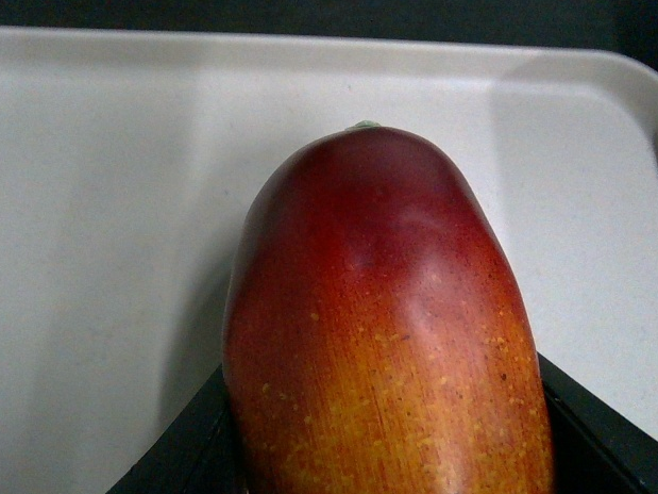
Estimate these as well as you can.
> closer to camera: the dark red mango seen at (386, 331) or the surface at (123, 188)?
the dark red mango seen at (386, 331)
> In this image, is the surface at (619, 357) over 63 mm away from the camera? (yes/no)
yes
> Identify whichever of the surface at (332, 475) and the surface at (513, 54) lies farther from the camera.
The surface at (513, 54) is further away.
